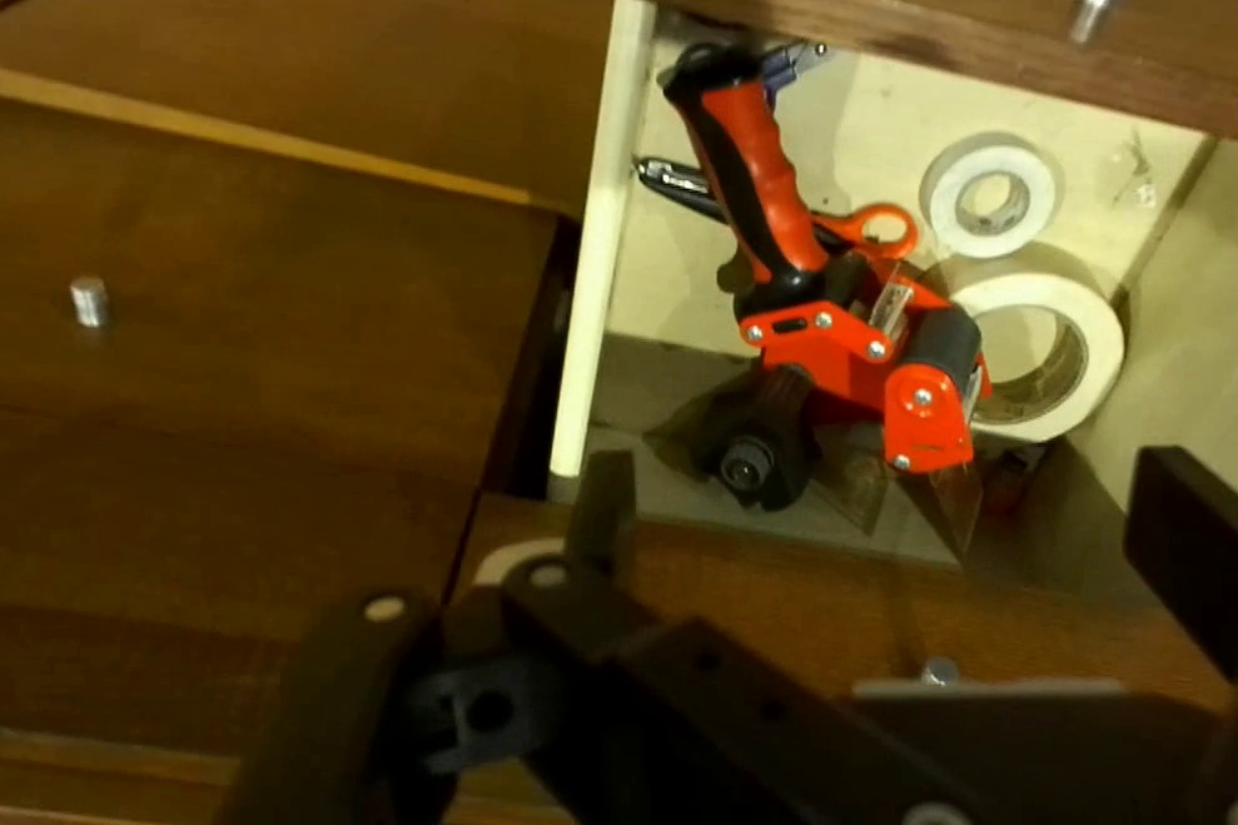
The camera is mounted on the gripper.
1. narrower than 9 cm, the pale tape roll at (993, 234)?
yes
